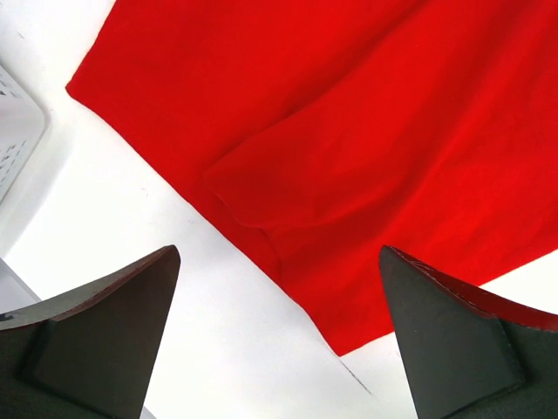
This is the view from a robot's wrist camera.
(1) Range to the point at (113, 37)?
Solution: approximately 22.5 cm
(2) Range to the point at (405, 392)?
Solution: approximately 26.2 cm
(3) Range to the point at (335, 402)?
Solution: approximately 28.2 cm
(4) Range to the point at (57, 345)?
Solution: approximately 7.1 cm
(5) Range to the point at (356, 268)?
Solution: approximately 23.3 cm
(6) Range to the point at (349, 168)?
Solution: approximately 21.5 cm
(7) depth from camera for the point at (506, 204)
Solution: approximately 20.1 cm
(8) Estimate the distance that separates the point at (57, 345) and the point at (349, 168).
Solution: approximately 17.8 cm
